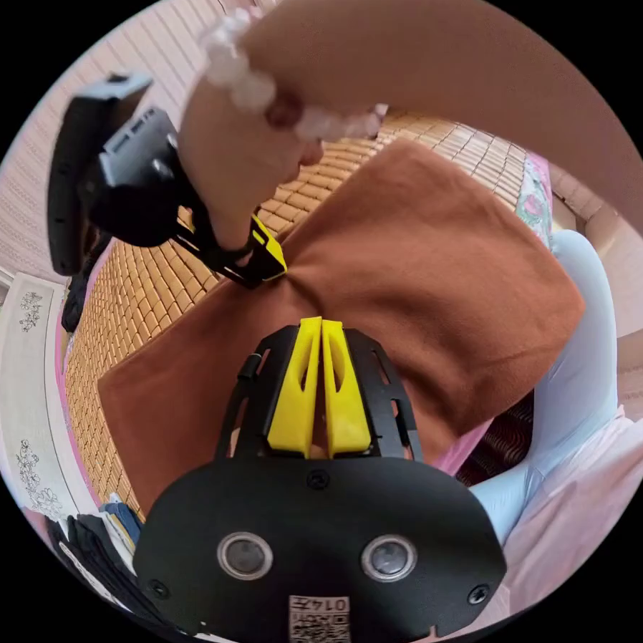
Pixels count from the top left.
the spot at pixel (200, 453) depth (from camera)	7.6 in
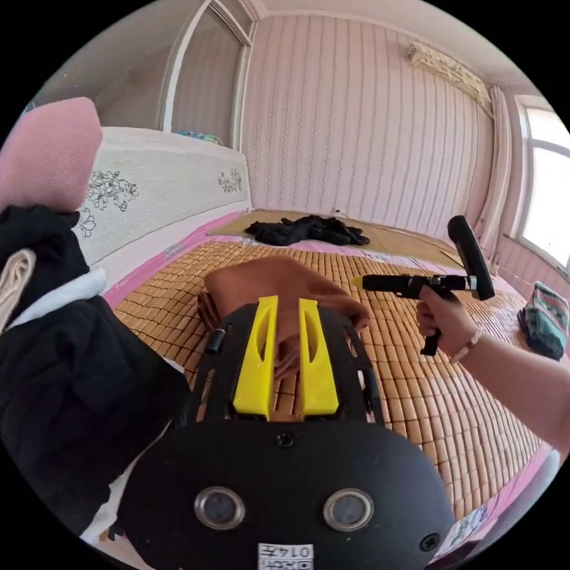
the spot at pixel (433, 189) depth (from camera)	64.0 in
